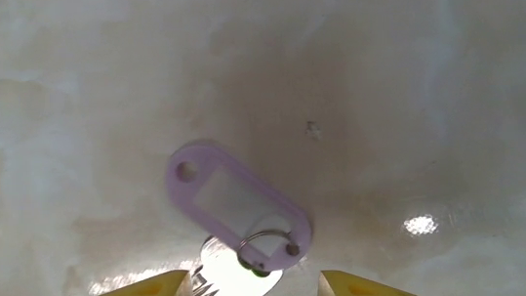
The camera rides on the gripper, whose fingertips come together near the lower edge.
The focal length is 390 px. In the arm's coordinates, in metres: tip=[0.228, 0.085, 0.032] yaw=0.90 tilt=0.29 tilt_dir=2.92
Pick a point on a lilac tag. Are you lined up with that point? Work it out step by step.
Lilac tag: at (228, 190)
Spot straight below the gripper: (265, 242)
Offset right in the picture: about -0.012 m
Offset up in the picture: about 0.016 m
Picture right, in the arm's axes = (cos(yaw), sin(yaw)) = (cos(0.90), sin(0.90)) = (0.622, 0.783)
Picture up, in the arm's axes = (-sin(yaw), cos(yaw)) = (-0.783, 0.622)
Move = offset right * picture right + offset up * picture up = -0.012 * (0.622, 0.783) + 0.016 * (-0.783, 0.622) = (-0.020, 0.001) m
New position = tip + move = (0.228, 0.085) + (-0.020, 0.001) = (0.208, 0.086) m
Length of the move = sqrt((-0.020)^2 + 0.001^2) = 0.02002 m
Lined up (within 0.02 m)? 0.02002 >= 0.02, so no
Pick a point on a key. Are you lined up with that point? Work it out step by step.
Key: at (232, 278)
Spot straight below the gripper: (265, 242)
Offset right in the picture: about -0.011 m
Offset up in the picture: about -0.014 m
Picture right, in the arm's axes = (cos(yaw), sin(yaw)) = (cos(0.90), sin(0.90)) = (0.622, 0.783)
Picture up, in the arm's axes = (-sin(yaw), cos(yaw)) = (-0.783, 0.622)
Move = offset right * picture right + offset up * picture up = -0.011 * (0.622, 0.783) + (-0.014) * (-0.783, 0.622) = (0.004, -0.017) m
New position = tip + move = (0.228, 0.085) + (0.004, -0.017) = (0.232, 0.068) m
Length of the move = sqrt(0.004^2 + (-0.017)^2) = 0.017 m
Lined up (within 0.02 m)? 0.017 < 0.02, so yes
